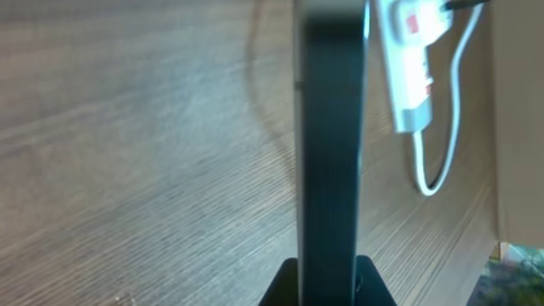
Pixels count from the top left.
Input: distance the white oblong socket at 401,17 and the spot at 539,134
(Unit: meters)
Output: About 0.525 meters
Input: distance the spot at 17,283 and the spot at 130,237
(Unit: meters)
Output: About 0.053 meters
Input: distance the spot at 139,131 and the spot at 453,242
(Unit: meters)
Output: About 0.554 meters
Input: distance the spot at 206,187 and the spot at 453,214
(Unit: meters)
Output: About 0.482 meters
Input: For my depth test, please say which of the white oblong socket at 401,17 and the spot at 539,134 is the farther object.
Output: The spot at 539,134
Input: Is the spot at 453,214 or is the spot at 130,237 the farther one from the camera?
Output: The spot at 453,214
